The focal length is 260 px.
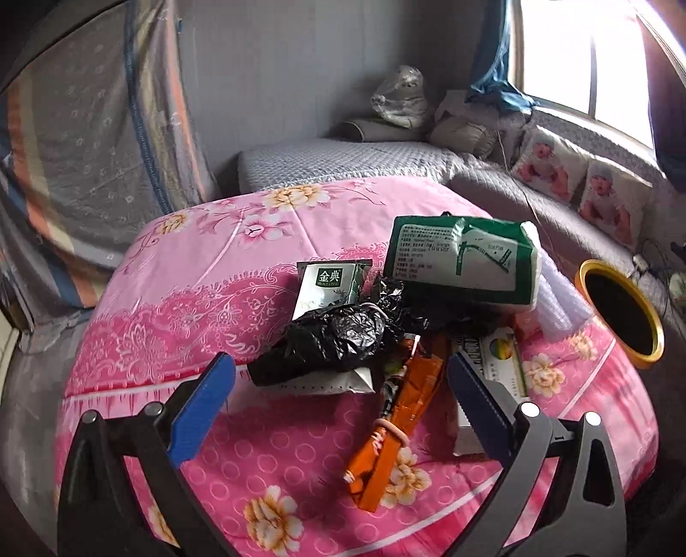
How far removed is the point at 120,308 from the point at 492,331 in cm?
45.1

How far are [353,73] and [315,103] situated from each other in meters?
0.390

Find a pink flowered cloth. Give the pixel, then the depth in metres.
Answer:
(206, 291), 0.295 metres

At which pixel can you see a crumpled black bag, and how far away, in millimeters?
(338, 336), 164 millimeters

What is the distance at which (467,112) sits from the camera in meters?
1.470

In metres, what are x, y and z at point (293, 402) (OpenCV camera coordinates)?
(-0.040, 0.100, 0.193)

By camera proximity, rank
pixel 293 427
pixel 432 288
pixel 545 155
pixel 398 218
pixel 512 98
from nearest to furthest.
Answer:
pixel 293 427 → pixel 432 288 → pixel 398 218 → pixel 545 155 → pixel 512 98

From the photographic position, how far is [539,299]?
201mm

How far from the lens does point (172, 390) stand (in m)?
0.192

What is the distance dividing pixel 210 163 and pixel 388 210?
1.611 meters

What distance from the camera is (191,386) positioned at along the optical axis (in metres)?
0.080

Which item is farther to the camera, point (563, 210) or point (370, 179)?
point (563, 210)

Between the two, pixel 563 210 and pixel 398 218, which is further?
pixel 563 210

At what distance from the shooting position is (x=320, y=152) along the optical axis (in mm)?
1360

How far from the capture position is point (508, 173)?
46.37 inches

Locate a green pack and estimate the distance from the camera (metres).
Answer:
(463, 261), 0.220 metres

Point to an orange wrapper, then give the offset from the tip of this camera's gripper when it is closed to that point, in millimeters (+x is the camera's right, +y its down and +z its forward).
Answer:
[392,423], offset (33, 61, 22)

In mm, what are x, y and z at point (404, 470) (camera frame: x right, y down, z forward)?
(43, 135, 146)

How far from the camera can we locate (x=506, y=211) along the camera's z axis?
36.17 inches

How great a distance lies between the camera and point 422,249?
25.3cm

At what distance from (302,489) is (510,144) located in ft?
6.116
